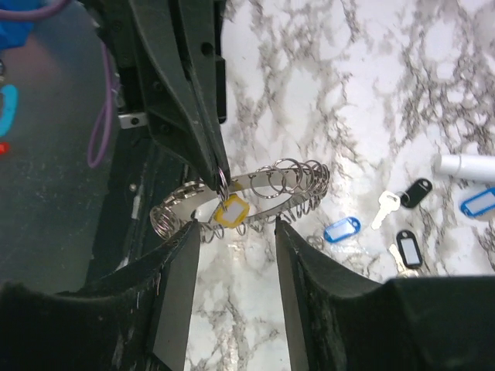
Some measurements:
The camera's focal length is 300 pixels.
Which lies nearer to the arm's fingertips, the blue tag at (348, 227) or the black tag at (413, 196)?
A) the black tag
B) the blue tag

B) the blue tag

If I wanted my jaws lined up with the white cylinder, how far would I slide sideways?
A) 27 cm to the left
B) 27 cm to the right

B) 27 cm to the right

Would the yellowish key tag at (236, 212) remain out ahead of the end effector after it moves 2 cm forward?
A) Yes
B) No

A) Yes

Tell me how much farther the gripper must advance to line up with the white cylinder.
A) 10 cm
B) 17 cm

B) 17 cm

